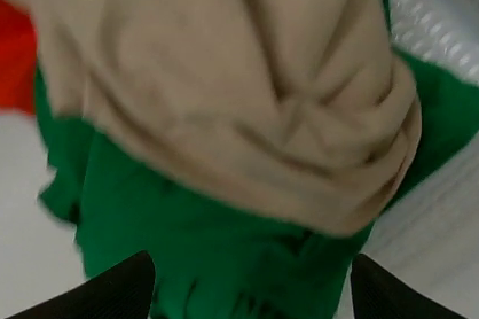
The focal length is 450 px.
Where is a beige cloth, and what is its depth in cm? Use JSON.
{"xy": [229, 55], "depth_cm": 18.4}
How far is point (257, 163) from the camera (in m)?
0.208
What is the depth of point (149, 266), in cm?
15.0
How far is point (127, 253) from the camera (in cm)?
22.6
